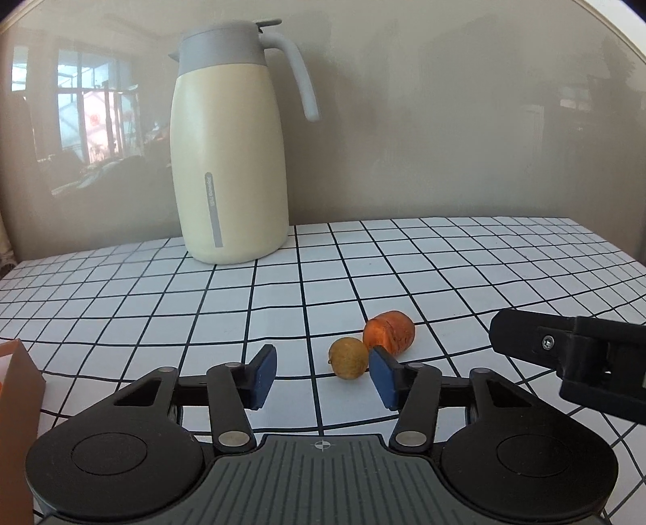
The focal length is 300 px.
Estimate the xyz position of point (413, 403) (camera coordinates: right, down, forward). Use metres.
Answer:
(0.025, 0.034, 0.075)

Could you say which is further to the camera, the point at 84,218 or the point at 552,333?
the point at 84,218

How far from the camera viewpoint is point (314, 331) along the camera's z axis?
0.733 ft

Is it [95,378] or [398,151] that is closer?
[95,378]

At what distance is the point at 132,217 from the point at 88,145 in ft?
0.496

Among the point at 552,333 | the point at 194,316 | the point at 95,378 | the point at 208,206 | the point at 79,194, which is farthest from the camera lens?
the point at 79,194

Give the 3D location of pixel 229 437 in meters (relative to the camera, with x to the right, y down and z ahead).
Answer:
(-0.022, 0.036, 0.061)

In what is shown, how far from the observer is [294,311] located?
0.245 m

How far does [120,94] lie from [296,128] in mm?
284

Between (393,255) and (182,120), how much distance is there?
0.879 ft

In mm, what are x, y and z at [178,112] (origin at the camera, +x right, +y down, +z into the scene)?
(-148, -170, 248)

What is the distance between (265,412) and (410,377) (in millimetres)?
100

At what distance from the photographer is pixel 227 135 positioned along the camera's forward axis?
0.842 feet

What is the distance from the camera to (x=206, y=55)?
218 mm

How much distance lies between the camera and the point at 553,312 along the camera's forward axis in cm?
22.3

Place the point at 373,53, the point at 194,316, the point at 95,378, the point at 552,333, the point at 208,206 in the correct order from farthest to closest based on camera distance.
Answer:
the point at 373,53
the point at 208,206
the point at 194,316
the point at 95,378
the point at 552,333

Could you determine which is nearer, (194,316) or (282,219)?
(194,316)

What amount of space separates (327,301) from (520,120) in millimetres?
478

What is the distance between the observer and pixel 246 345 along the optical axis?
210 mm

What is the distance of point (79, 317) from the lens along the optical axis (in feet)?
0.760

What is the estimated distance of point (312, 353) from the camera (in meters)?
0.203

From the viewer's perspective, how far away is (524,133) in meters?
0.407

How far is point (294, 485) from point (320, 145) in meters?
0.416
